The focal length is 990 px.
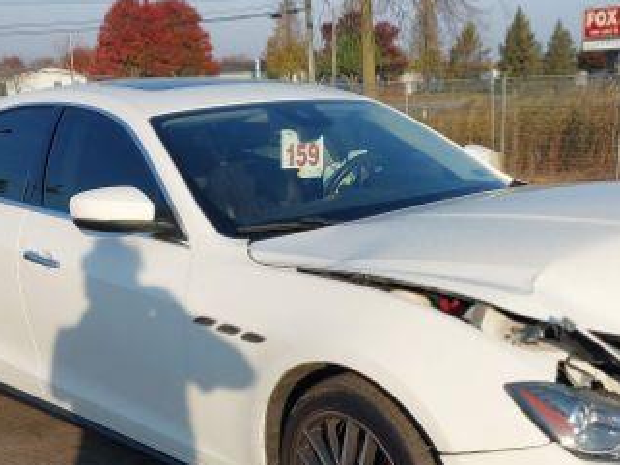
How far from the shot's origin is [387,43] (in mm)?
42422

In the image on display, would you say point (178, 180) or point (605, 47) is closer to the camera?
point (178, 180)

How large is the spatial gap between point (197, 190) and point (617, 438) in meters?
1.85

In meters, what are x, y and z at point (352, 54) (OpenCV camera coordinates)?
(1.74, -7.11, 40.82)

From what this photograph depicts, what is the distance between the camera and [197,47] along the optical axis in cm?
6741

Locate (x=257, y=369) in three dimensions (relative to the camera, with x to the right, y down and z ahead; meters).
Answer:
(-0.17, 0.45, 3.24)

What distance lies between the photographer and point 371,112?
4755 millimetres

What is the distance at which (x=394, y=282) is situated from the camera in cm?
300

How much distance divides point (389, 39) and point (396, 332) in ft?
124

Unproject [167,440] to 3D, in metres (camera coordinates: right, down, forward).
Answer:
(-0.53, 0.78, 3.69)

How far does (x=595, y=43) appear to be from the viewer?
2976 cm

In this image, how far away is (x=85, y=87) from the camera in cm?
467

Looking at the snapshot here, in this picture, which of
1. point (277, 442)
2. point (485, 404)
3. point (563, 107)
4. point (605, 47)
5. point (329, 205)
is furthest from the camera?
point (605, 47)

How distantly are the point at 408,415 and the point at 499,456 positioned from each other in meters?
0.31

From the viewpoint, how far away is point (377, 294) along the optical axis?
2.97m

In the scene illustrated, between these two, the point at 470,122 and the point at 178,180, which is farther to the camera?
the point at 470,122

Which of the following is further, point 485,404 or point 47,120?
point 47,120

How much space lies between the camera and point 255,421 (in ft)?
10.8

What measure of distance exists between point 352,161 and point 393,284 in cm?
128

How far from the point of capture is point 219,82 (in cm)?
473

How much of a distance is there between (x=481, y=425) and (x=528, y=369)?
198 mm

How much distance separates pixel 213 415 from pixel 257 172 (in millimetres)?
1004

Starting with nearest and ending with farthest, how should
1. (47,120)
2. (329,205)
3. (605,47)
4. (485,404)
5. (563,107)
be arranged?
(485,404) < (329,205) < (47,120) < (563,107) < (605,47)
